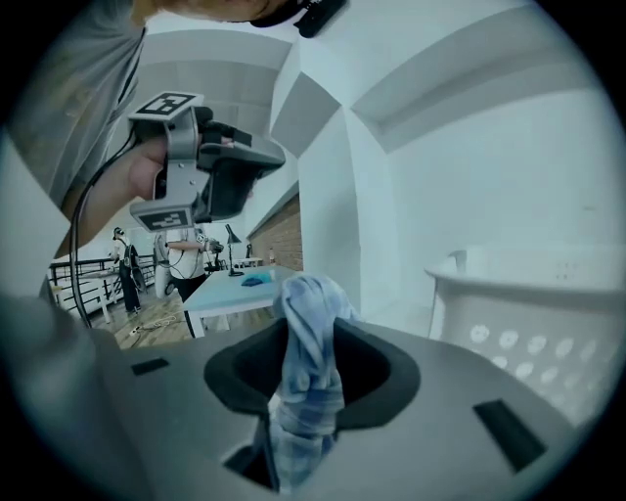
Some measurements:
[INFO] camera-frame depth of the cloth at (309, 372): 86 mm
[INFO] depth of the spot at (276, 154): 182 mm
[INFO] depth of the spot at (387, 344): 64 mm
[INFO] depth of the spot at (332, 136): 371 mm
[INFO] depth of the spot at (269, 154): 174 mm
